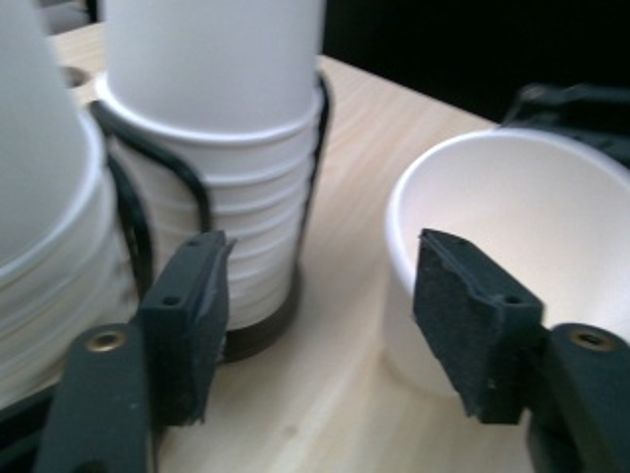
(1) Which lies at a shorter distance from the camera: the point at column 81, row 373 or the point at column 156, row 217?
Solution: point at column 81, row 373
(2) So how far away from us is the point at column 619, row 272 in this picture? (Unit: centimeters) Number only.
Solution: 17
(3) Estimate the distance from the camera to the point at column 609, row 337. (Unit: centimeters) Number only.
Solution: 7
(4) How far away does the point at column 489, row 239 sit from the point where this was shot? (Unit: centimeters) Number only.
Solution: 20
(5) How far does the camera sit from the point at column 146, row 243? (Unit: centimeters) Number only.
Solution: 13
(6) how far away is the point at column 369, row 444 from the camera in this shot
(Unit: centimeters) Number only.
Solution: 21
(7) What distance separates the point at column 619, row 272 from the point at column 156, row 217? (Unit: centimeters) Number only.
Solution: 18
